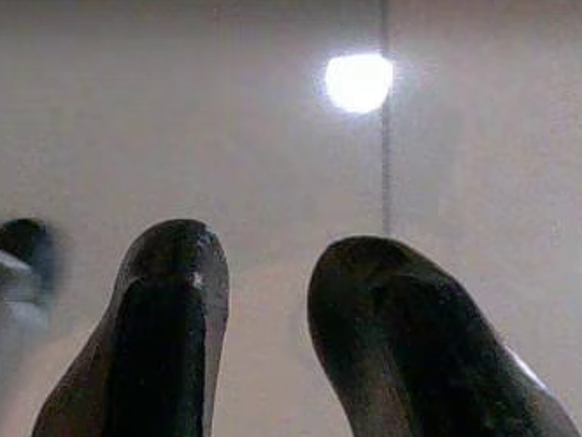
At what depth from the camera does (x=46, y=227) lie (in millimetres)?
600

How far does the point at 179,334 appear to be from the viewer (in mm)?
67

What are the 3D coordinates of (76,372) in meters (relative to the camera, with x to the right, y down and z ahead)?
(-0.021, 0.015, 0.068)

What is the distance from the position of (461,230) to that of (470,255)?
27 mm

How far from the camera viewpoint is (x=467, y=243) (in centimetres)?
73.9

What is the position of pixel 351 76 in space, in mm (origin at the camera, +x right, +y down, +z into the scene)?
(56, -134, 679)

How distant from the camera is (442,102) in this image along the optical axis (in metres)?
0.721

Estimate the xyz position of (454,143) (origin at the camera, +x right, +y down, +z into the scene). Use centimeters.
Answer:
(16.1, -7.5, 72.9)

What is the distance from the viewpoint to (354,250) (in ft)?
0.326

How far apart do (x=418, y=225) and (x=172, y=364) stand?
0.668 meters

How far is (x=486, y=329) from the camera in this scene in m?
0.074

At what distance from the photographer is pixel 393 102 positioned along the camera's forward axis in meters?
0.699

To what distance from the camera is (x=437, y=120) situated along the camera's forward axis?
72.0cm

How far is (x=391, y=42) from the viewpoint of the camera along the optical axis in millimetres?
693

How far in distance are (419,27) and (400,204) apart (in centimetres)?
17.3
